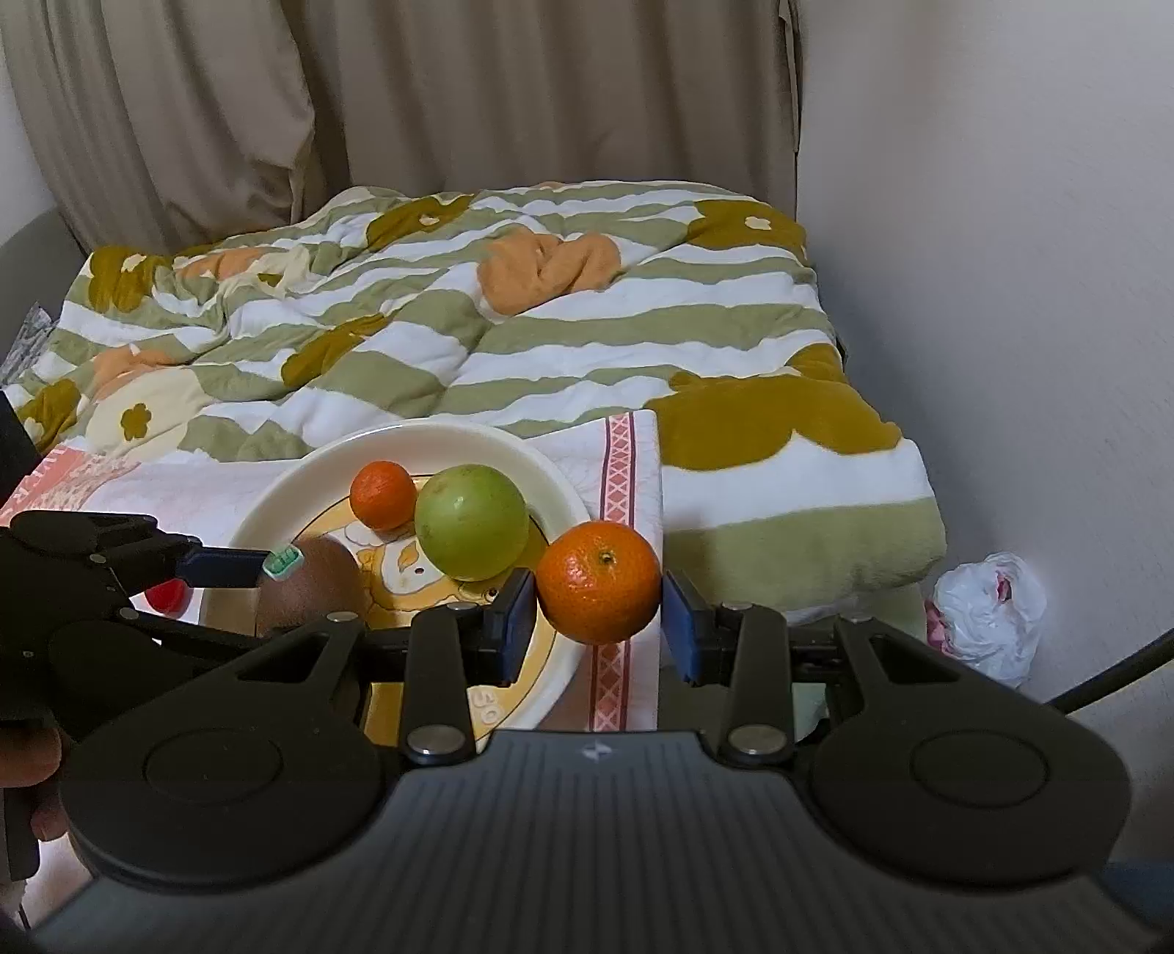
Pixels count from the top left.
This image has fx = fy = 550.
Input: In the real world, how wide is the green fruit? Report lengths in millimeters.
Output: roughly 51 millimeters
